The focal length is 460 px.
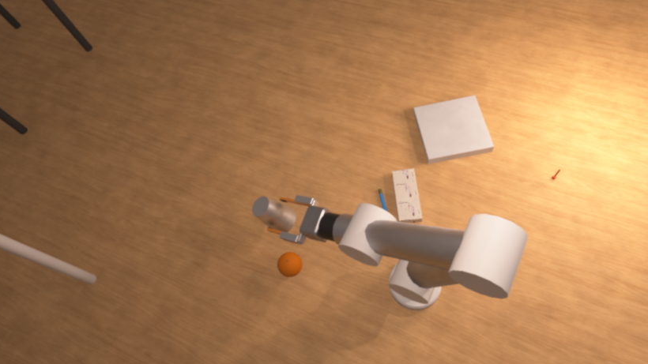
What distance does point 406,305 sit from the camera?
43.85 inches

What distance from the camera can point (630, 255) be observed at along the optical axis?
1125 mm

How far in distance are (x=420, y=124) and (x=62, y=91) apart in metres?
1.249

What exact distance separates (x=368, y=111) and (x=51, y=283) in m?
1.048

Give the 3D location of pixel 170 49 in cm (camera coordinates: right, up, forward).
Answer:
(-55.0, 47.5, 163.9)

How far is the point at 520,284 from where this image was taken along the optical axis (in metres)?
1.130

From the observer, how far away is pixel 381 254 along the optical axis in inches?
37.73

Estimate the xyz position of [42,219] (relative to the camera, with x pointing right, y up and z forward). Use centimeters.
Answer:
(-86.3, -11.4, 140.2)

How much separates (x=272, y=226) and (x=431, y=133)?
0.521 m

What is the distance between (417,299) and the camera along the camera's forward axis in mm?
1045

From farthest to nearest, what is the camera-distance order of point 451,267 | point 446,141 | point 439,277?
point 446,141, point 439,277, point 451,267

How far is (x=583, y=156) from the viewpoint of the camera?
1250 mm

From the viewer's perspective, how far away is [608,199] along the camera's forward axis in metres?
1.191

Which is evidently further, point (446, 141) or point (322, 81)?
point (322, 81)

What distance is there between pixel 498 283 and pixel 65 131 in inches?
57.04

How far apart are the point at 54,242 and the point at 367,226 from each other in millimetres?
980

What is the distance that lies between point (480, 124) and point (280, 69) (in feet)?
2.180

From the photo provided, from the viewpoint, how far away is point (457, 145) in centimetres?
128.3

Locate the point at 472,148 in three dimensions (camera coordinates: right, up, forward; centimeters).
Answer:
(41.1, 9.4, 127.3)

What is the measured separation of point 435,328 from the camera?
1113mm

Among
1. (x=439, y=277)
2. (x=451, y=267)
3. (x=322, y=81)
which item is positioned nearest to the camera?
(x=451, y=267)
